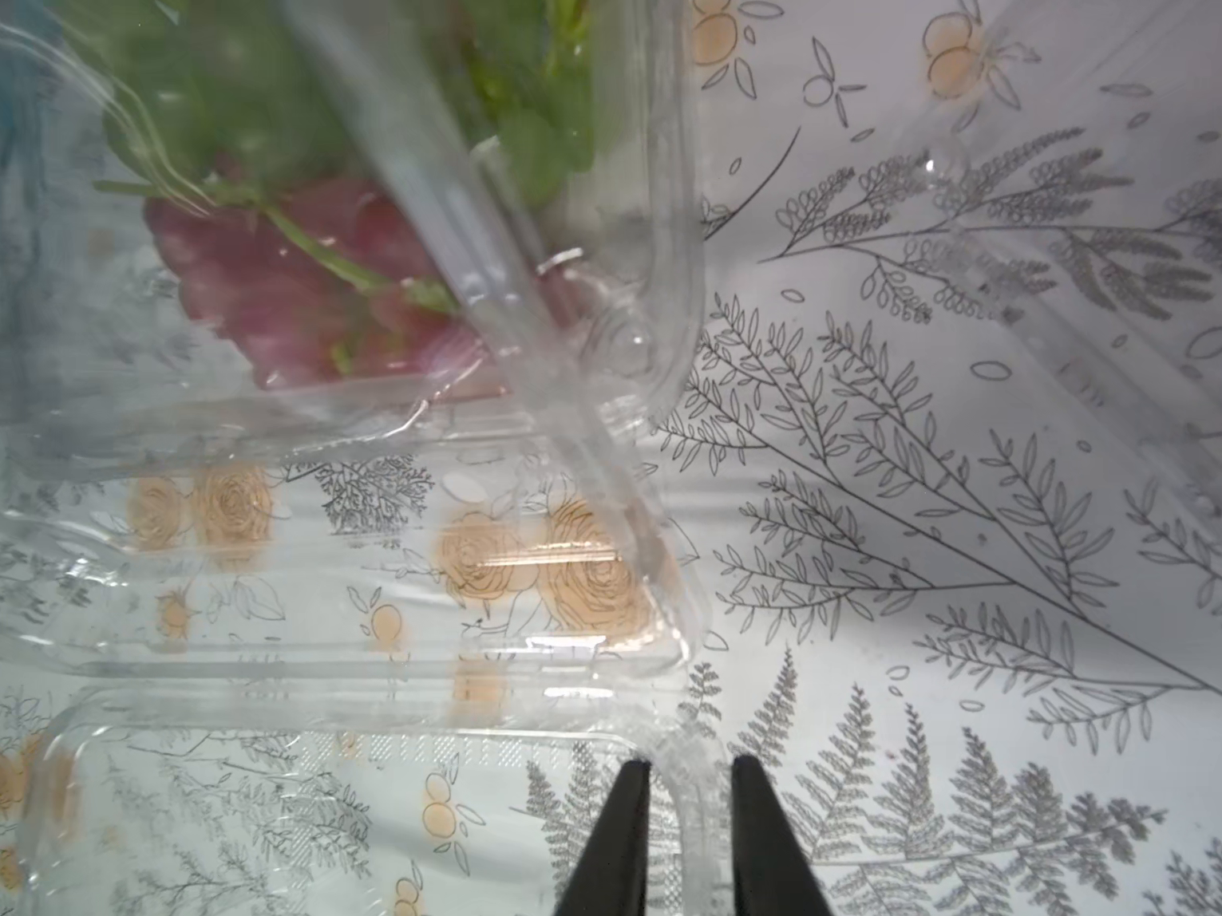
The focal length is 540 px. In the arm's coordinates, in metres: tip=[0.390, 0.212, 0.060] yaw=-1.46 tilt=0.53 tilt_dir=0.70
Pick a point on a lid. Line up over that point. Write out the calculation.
Lid: at (289, 823)
Going straight down, the gripper lands at: (741, 684)
Error right in the image ≈ -0.167 m
Error up in the image ≈ -0.068 m
Image right, in the arm's axes = (cos(yaw), sin(yaw)) = (cos(-1.46), sin(-1.46)) = (0.111, -0.994)
Image up, in the arm's axes = (-sin(yaw), cos(yaw)) = (0.994, 0.111)
Move = error right × image right + error up × image up = -0.167 × (0.111, -0.994) + (-0.068) × (0.994, 0.111) = (-0.086, 0.158) m
New position = tip + move = (0.390, 0.212) + (-0.086, 0.158) = (0.304, 0.370) m
Length of the move = √((-0.086)² + 0.158²) = 0.180 m
Lined up already (within 0.02 m)? 0.180 ≥ 0.02, so no
